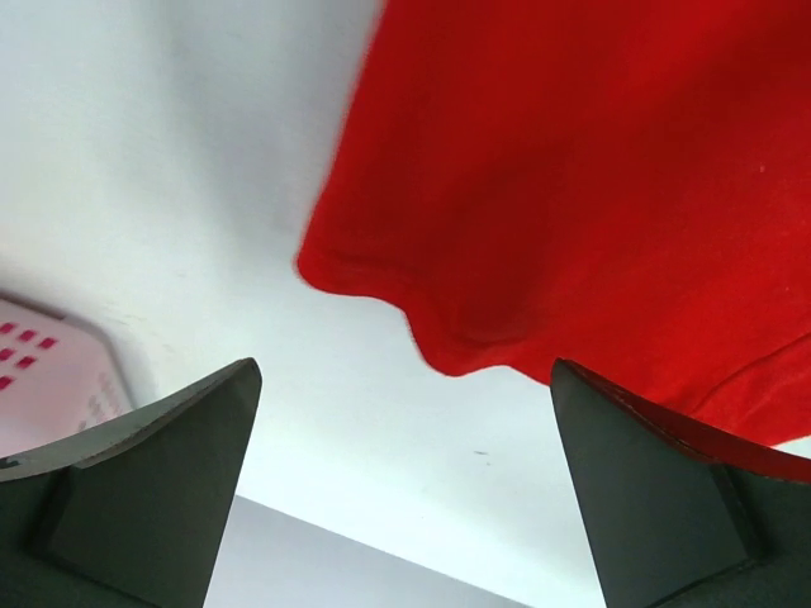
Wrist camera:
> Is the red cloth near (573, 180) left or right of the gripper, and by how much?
4.3 centimeters right, more or less.
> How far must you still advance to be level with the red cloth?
Looks like 2.2 centimeters.
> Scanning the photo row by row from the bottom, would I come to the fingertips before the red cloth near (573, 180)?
Yes.
